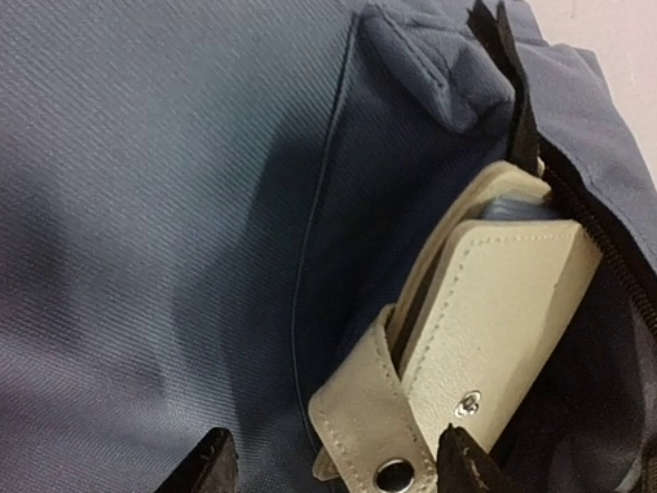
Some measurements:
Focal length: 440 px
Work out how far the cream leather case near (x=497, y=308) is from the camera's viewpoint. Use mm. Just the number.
99
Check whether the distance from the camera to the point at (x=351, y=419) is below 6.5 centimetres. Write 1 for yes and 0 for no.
0
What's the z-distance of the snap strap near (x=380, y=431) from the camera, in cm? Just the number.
9.9
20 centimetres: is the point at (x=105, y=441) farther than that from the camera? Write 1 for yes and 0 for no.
0
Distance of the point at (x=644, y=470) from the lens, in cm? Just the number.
9.9
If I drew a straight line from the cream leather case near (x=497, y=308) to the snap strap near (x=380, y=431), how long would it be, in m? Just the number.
0.040
